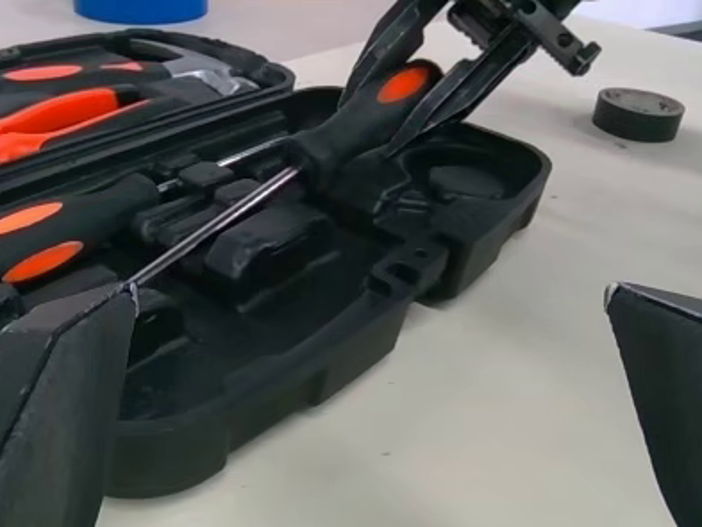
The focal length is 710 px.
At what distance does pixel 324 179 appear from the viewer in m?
0.279

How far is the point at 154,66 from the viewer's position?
14.77 inches

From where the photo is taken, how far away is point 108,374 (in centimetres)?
9.1

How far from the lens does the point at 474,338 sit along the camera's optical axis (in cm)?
23.5

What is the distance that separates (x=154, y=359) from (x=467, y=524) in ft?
0.317

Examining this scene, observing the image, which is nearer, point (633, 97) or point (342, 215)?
point (342, 215)

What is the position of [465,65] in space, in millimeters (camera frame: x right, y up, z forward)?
(46, 81, 289)

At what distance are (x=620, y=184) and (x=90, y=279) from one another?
10.21 inches

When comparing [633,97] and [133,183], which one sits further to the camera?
[633,97]

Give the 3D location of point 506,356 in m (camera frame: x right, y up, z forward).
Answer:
(0.049, -0.030, 0.228)

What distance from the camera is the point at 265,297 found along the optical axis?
0.772 feet

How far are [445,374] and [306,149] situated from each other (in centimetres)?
10.9

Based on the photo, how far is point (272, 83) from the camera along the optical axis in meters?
0.376

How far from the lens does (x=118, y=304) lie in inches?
3.79

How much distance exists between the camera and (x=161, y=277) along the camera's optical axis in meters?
0.236

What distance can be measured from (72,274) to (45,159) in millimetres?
59

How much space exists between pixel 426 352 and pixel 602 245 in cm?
11.4

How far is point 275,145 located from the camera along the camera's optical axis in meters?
0.314

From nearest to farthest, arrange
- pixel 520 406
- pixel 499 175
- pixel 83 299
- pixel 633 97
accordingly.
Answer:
1. pixel 83 299
2. pixel 520 406
3. pixel 499 175
4. pixel 633 97

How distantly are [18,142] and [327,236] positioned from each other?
5.03 inches

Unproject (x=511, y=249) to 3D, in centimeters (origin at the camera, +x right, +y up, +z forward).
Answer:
(6.4, 0.6, 28.8)

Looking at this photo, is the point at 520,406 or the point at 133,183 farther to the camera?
the point at 133,183

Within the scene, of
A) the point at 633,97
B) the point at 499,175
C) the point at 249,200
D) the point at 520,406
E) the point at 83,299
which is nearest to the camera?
the point at 83,299
